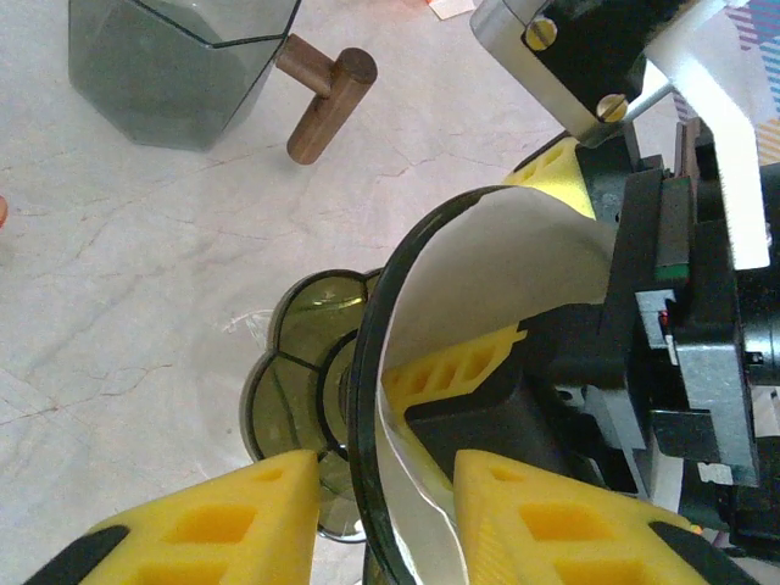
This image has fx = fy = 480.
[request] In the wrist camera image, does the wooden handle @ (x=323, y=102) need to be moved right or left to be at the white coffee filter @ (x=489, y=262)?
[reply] right
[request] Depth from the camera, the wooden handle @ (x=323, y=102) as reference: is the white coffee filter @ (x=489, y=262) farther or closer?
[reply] closer
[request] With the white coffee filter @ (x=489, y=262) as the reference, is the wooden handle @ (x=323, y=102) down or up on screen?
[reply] up
